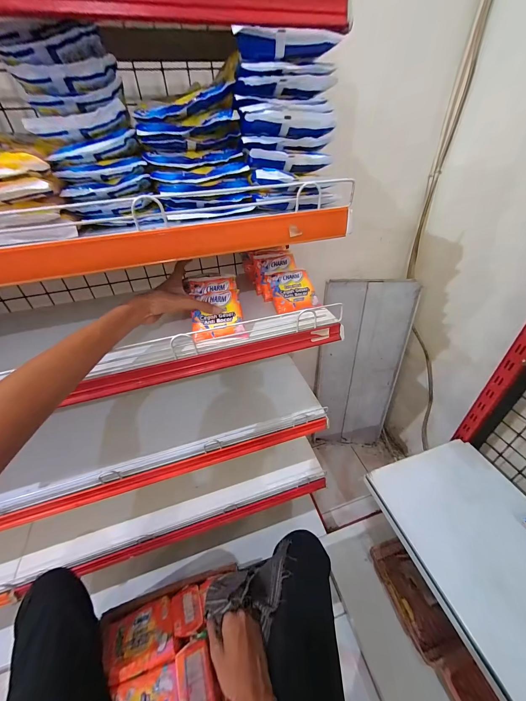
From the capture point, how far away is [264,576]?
1.799ft

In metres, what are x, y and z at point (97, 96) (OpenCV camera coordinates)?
(-0.215, -0.331, 0.341)

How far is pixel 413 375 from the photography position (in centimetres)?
109.1

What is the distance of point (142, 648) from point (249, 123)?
4.010 ft

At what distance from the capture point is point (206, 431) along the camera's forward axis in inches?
31.67

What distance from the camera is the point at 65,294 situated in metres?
0.686

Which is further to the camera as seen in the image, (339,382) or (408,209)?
(339,382)

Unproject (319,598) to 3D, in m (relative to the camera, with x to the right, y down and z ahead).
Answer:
(0.109, 0.478, 0.506)

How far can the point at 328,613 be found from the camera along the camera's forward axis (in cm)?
49.5

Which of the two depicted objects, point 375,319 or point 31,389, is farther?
point 375,319

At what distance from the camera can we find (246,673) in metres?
0.420

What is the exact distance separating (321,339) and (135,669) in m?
0.981

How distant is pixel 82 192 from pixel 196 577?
1033 millimetres

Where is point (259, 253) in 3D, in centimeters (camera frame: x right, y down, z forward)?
(-0.8, -23.8, 64.0)

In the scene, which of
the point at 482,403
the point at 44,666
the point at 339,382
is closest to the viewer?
the point at 44,666

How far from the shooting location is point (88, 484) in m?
0.568

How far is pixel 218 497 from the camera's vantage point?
763 mm

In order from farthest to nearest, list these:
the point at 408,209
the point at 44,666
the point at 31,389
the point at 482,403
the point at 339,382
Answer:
the point at 339,382
the point at 408,209
the point at 482,403
the point at 44,666
the point at 31,389

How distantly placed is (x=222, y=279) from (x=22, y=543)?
35.11 inches

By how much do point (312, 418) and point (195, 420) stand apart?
35.7cm

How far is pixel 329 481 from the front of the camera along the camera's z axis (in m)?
1.228

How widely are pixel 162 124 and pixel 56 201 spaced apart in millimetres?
179

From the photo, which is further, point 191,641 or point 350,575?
point 350,575
